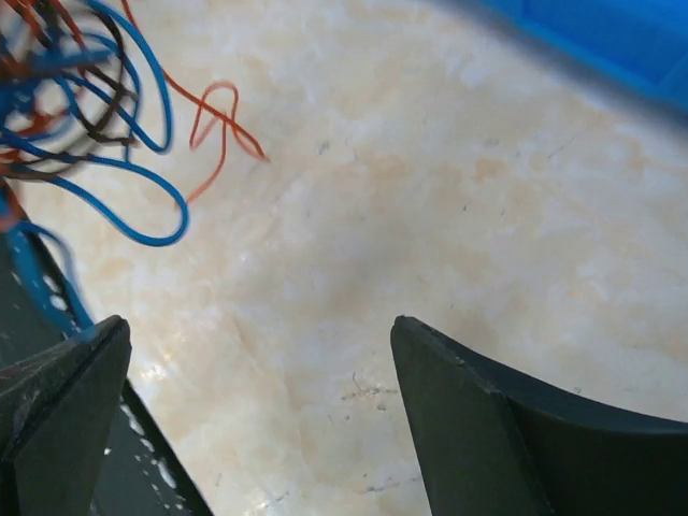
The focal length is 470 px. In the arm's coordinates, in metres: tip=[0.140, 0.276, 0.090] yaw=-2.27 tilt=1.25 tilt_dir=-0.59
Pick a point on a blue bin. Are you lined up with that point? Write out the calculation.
Blue bin: pixel (656, 42)
Going straight down, the gripper lands at: (321, 362)
Offset right in the image ≈ 0.144 m
Offset up in the image ≈ 0.103 m
Image right, in the arm's axes = (cos(yaw), sin(yaw)) = (cos(-2.27), sin(-2.27)) = (-0.644, -0.765)
Image up, in the arm's axes = (-sin(yaw), cos(yaw)) = (0.765, -0.644)
Move = offset right × image right + offset up × image up = 0.144 × (-0.644, -0.765) + 0.103 × (0.765, -0.644) = (-0.014, -0.176) m
New position = tip + move = (0.140, 0.276) + (-0.014, -0.176) = (0.126, 0.100) m
Distance to move = √((-0.014)² + (-0.176)²) = 0.177 m
Lined up (within 0.02 m)? 0.177 ≥ 0.02, so no
